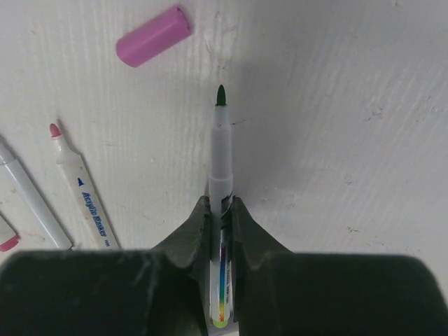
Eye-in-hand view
In this picture, how far from the camera is the pink cap at pixel [153, 36] in mm? No need to be exact. Spell it out.
One hundred eight millimetres.
